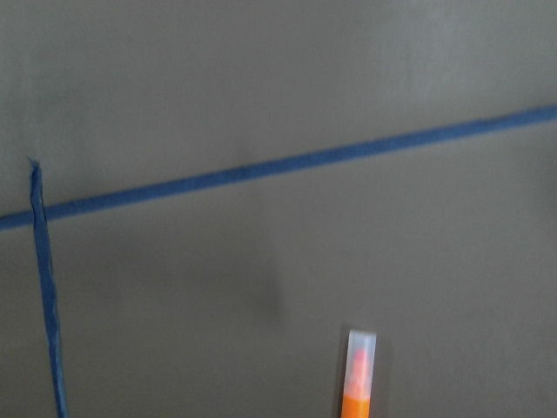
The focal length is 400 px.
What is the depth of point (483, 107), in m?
0.26
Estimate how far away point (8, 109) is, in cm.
27.7
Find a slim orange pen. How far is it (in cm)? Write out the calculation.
Location: (357, 394)
Opposite edges: (345, 373), (371, 376)
Apparent size = √((371 − 345)² + (376 − 373)²) = 26 px
Physical size ≈ 1.6 cm
Distance = focal length × physical size ÷ apparent size = 400 × 1.6 ÷ 26 = 24.6 cm
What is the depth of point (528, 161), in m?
0.25
